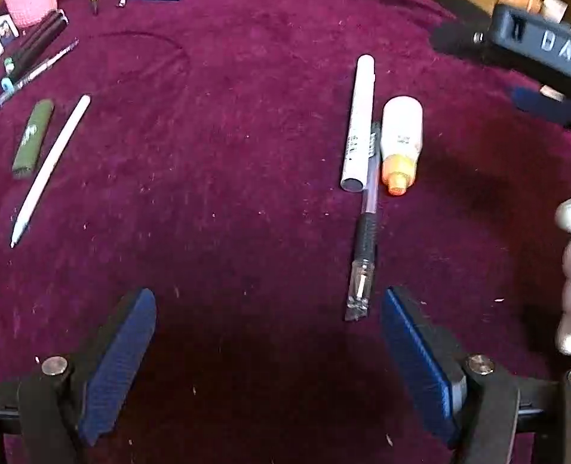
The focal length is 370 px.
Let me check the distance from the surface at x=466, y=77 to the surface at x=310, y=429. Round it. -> 13 inches
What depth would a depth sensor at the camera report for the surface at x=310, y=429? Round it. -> 6 inches
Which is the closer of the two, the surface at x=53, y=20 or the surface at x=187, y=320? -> the surface at x=187, y=320
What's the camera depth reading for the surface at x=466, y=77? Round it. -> 12 inches
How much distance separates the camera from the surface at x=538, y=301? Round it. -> 7 inches
